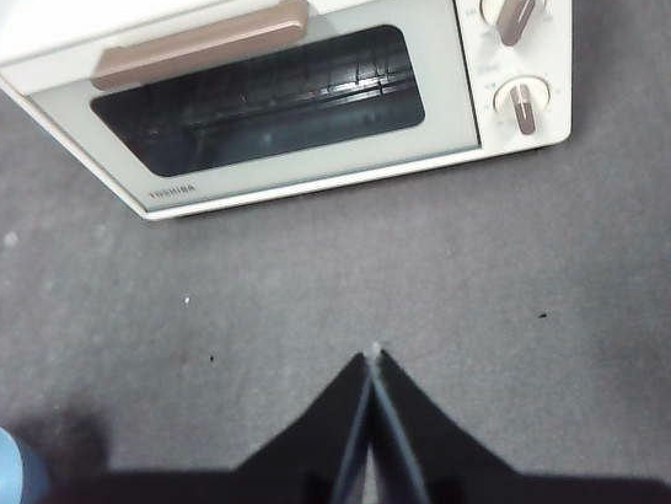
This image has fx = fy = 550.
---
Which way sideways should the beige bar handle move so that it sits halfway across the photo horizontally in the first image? right
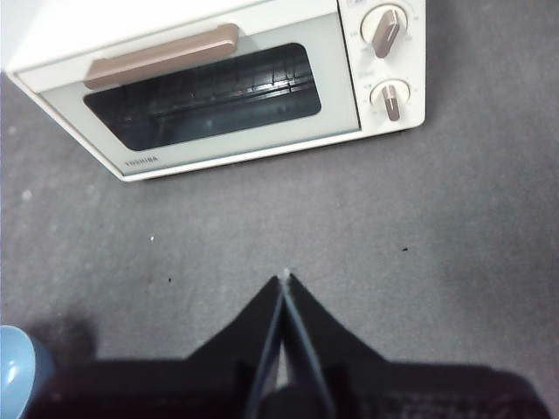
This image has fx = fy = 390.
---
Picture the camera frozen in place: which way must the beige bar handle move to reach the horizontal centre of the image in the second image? right
